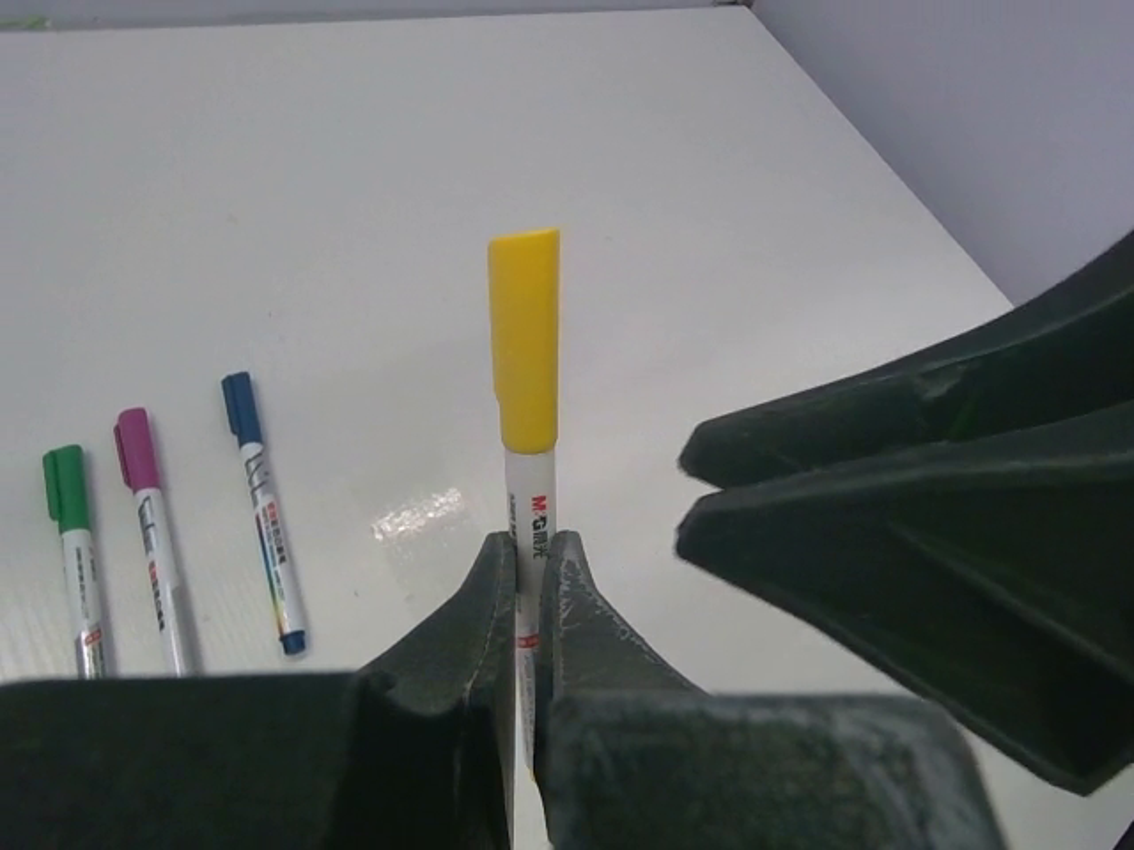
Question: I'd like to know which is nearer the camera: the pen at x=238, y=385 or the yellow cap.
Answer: The yellow cap

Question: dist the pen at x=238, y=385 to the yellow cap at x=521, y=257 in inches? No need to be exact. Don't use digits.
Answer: Eleven inches

